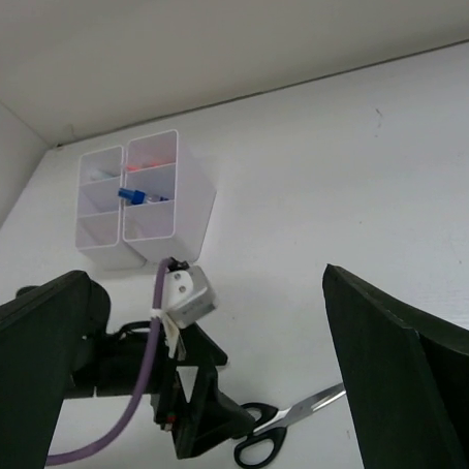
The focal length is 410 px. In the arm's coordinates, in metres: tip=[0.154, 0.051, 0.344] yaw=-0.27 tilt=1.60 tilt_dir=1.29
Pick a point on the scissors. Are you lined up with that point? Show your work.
Scissors: at (274, 421)
Going straight down, the gripper lands at: (374, 458)
Offset right in the picture ≈ -0.093 m
Offset up in the picture ≈ 0.044 m
Picture right, in the arm's axes = (cos(yaw), sin(yaw)) = (cos(-0.27), sin(-0.27)) = (0.964, -0.267)
Picture up, in the arm's axes = (-sin(yaw), cos(yaw)) = (0.267, 0.964)
Move = offset right × picture right + offset up × picture up = -0.093 × (0.964, -0.267) + 0.044 × (0.267, 0.964) = (-0.078, 0.067) m
New position = tip + move = (0.154, 0.051) + (-0.078, 0.067) = (0.076, 0.118) m
Length of the move = √((-0.078)² + 0.067²) = 0.103 m
Lined up (within 0.02 m)? 0.103 ≥ 0.02, so no
